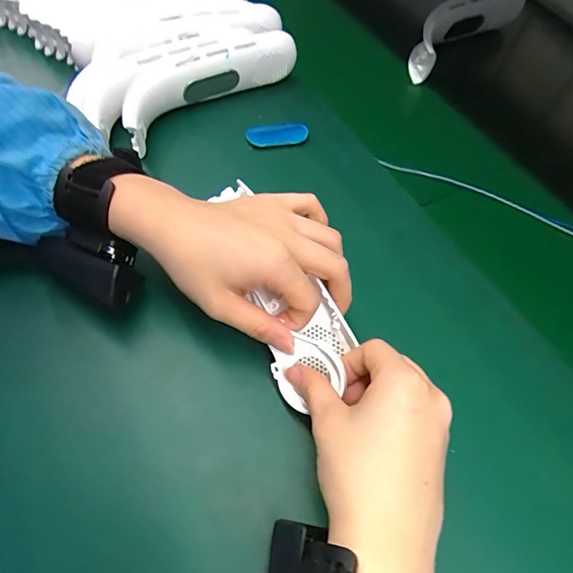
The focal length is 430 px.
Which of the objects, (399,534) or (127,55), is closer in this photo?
(399,534)

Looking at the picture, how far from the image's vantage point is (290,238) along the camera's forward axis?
275mm

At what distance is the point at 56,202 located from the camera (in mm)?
272

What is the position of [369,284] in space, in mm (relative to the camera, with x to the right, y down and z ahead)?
(71, -1, 372)

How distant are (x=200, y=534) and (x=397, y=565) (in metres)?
0.128

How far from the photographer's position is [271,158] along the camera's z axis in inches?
16.86

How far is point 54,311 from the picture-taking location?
0.319 metres

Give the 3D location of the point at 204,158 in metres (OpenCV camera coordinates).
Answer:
(-0.081, -0.125, 0.431)

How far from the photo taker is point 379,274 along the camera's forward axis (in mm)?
374

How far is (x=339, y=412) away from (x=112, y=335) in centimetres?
18.0

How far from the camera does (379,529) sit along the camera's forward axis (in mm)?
186

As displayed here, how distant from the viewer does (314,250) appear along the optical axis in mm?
279

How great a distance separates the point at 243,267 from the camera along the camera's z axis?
25.7 cm

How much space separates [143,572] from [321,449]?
0.131 m

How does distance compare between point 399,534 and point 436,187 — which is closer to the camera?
point 399,534

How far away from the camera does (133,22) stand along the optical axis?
440mm

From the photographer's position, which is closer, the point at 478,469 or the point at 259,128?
the point at 478,469

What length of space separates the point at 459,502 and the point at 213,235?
228mm

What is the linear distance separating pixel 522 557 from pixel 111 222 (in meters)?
0.326

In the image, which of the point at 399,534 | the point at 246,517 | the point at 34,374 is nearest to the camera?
the point at 399,534

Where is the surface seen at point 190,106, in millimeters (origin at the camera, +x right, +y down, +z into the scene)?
(-95, -177, 435)

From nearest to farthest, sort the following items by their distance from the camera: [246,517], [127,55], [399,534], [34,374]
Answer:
[399,534] < [246,517] < [34,374] < [127,55]
